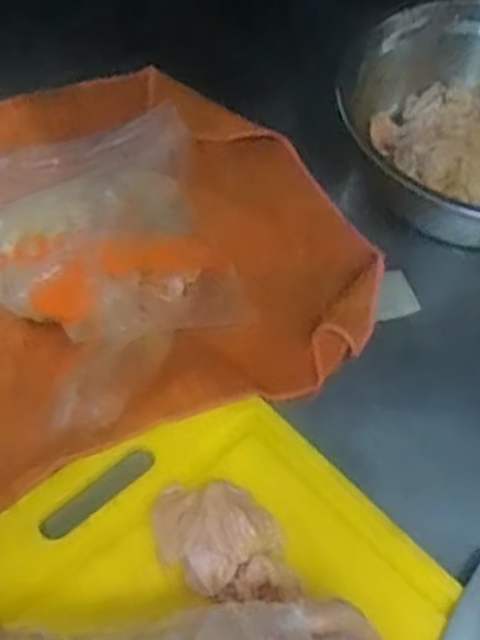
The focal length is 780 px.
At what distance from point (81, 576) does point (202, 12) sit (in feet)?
2.112

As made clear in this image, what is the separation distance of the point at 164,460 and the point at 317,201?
0.247m

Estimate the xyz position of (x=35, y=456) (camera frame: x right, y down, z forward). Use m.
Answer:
(-0.128, 0.085, 0.470)

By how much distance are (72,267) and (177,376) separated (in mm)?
108

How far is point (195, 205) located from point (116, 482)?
22.6 cm

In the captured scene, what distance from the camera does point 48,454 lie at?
472 mm

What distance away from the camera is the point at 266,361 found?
1.736 ft

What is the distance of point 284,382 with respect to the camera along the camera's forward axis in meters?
0.526

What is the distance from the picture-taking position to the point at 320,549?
1.495 ft

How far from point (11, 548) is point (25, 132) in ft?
1.108

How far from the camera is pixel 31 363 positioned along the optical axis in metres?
0.514

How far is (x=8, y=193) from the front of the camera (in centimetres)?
57.1

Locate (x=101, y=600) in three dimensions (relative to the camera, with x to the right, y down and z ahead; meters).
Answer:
(-0.079, 0.159, 0.418)

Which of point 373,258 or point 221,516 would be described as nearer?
point 221,516

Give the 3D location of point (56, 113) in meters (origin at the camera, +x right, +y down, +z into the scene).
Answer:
(-0.148, -0.161, 0.637)

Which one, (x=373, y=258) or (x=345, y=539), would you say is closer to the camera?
(x=345, y=539)

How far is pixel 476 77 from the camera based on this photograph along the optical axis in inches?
26.95

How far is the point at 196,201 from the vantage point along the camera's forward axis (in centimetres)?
59.6

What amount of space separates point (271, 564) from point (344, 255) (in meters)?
0.255

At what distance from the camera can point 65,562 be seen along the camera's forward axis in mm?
432
